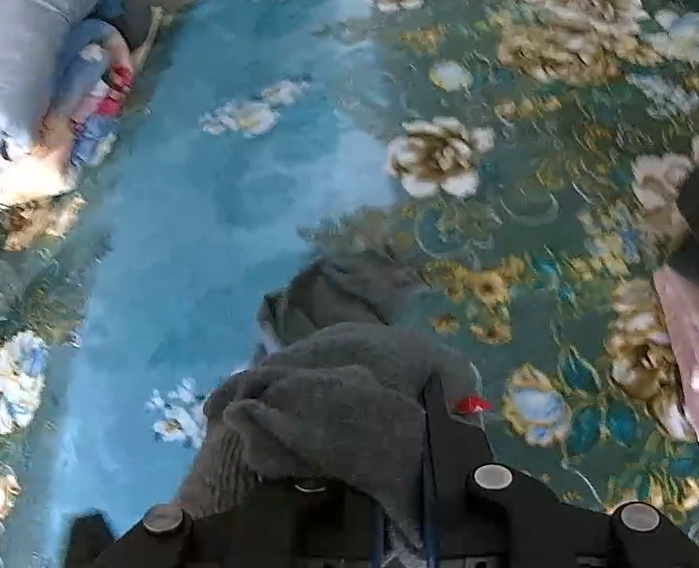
### Please compare point (519, 494) and point (626, 428) and say which is nearer to the camera.
Of point (519, 494) and point (626, 428), the lower depth value goes to point (519, 494).

### What's the 3D distance point (42, 262) to point (626, 428)? [m]
The actual distance between point (42, 262) and point (626, 428) is close to 1.036 m.

### How far away from the viewer does point (460, 498) sit? [m]
The depth of point (460, 498) is 0.083 m.

